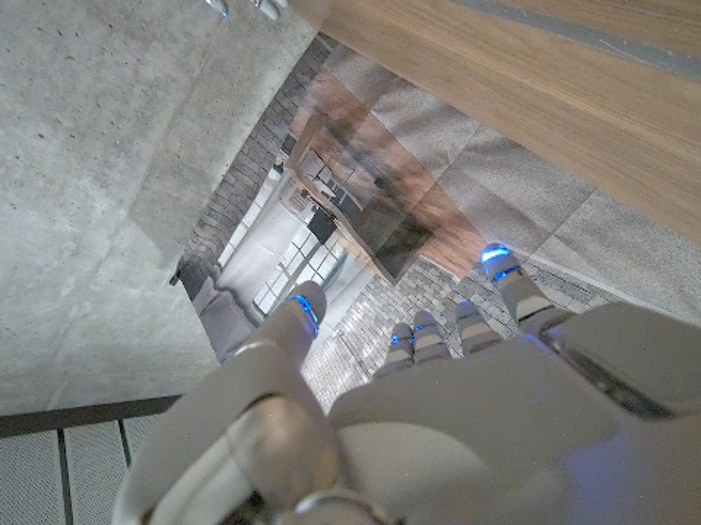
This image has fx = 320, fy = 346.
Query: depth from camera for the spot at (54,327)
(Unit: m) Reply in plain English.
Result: Close to 1.004 m.
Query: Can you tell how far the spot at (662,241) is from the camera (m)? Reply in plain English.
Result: The camera is 0.443 m from the spot at (662,241).
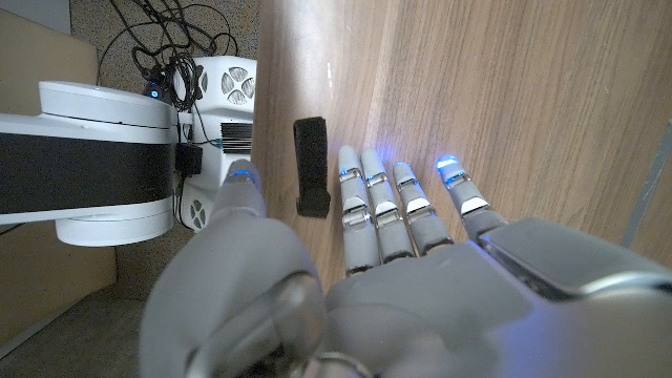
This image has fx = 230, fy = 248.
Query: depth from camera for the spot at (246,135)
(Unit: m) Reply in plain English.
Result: Close to 0.742 m.
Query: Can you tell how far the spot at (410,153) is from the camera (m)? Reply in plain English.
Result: The camera is 0.239 m from the spot at (410,153).
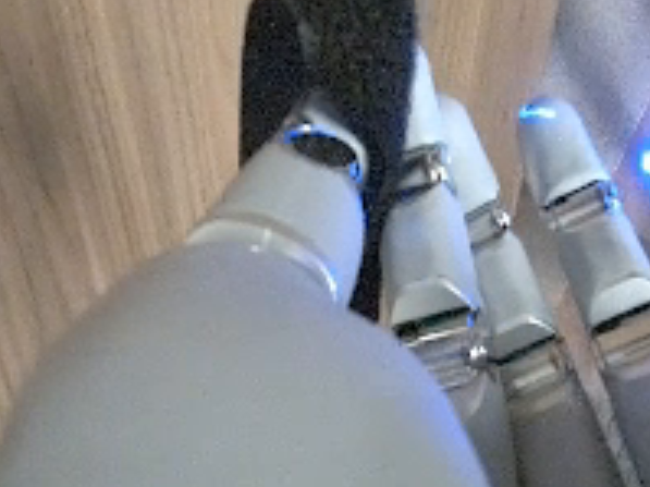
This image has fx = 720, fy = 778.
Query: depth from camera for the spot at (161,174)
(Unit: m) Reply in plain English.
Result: Close to 0.324 m.
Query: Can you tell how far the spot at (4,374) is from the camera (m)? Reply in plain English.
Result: The camera is 0.290 m from the spot at (4,374).
